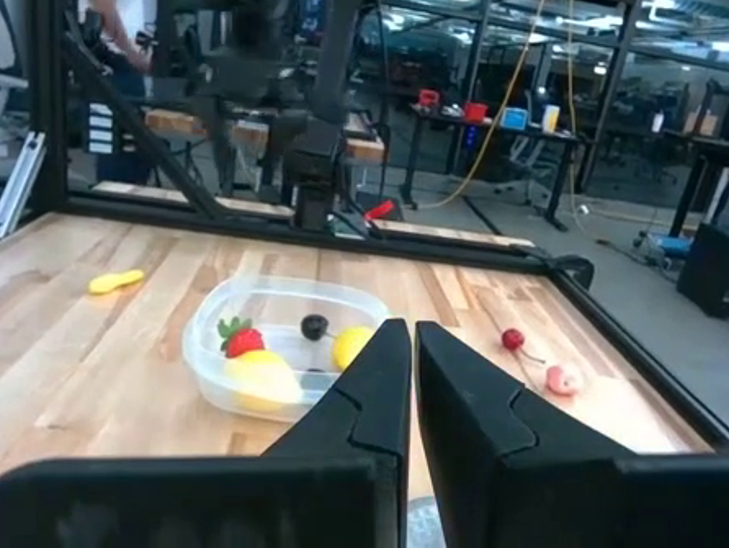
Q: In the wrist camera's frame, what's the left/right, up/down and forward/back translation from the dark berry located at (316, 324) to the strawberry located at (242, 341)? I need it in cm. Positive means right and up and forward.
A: -5.1, -0.2, -8.2
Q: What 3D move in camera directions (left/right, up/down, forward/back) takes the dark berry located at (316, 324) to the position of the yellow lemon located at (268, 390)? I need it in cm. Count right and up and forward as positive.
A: -2.0, -2.9, -13.3
